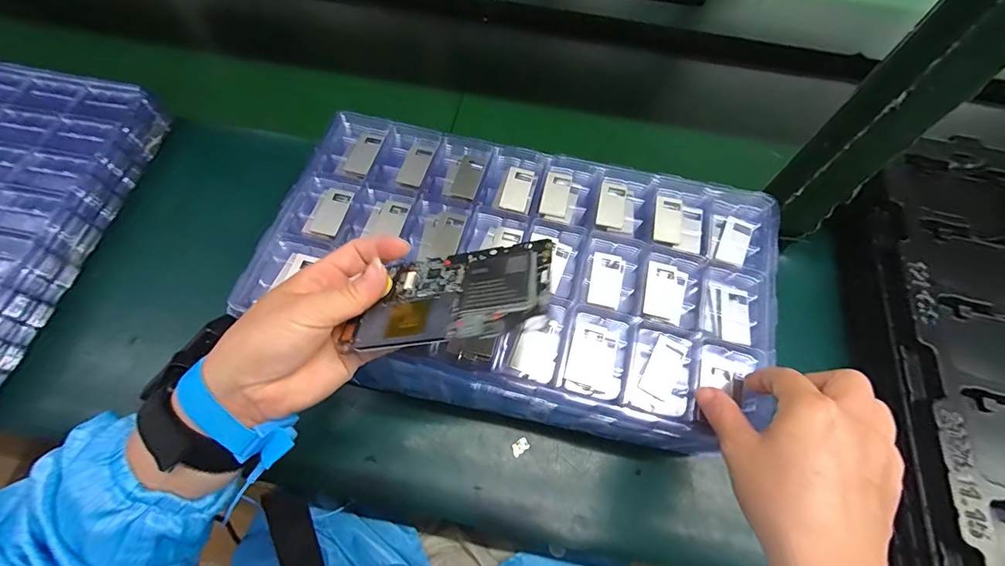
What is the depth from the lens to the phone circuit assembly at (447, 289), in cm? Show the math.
Edges: (344, 328), (551, 293)
Actual size parallel to the image plane ≈ 11.9 cm
Apparent size = sqrt((551 - 344)^2 + (328 - 293)^2) = 210 px
Focal length ≈ 430 px
Depth = focal length * actual size / apparent size = 430 * 11.9 / 210 = 24.4 cm
